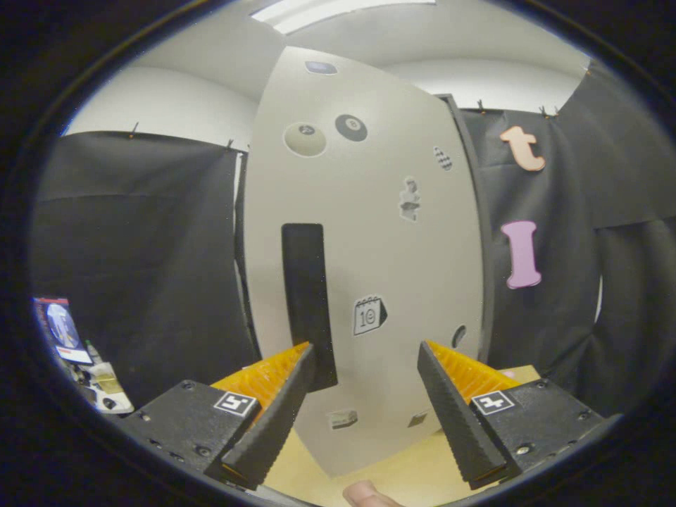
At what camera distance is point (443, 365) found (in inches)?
4.17

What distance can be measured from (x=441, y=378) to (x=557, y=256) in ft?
3.395

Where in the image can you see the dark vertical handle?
[305,289]

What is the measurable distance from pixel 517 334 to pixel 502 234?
516 millimetres

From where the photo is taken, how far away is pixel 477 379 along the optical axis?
83mm

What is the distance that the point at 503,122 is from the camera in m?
0.745

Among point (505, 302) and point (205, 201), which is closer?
point (505, 302)

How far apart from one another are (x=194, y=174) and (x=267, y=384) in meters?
1.281

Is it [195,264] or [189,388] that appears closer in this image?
[189,388]

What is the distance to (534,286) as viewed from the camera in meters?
0.699

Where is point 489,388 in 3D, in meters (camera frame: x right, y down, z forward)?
(0.069, 0.072, 0.072)

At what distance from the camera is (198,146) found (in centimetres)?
97.6

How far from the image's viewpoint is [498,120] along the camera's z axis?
758mm

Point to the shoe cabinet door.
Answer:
[382,232]

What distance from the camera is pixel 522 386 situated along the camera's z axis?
0.194 ft

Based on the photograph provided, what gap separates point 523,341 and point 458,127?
1.001 meters

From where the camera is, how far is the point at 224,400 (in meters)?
0.067

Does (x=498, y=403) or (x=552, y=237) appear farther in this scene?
(x=552, y=237)

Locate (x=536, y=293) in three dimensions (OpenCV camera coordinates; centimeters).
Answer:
(83.2, 18.5, 69.0)
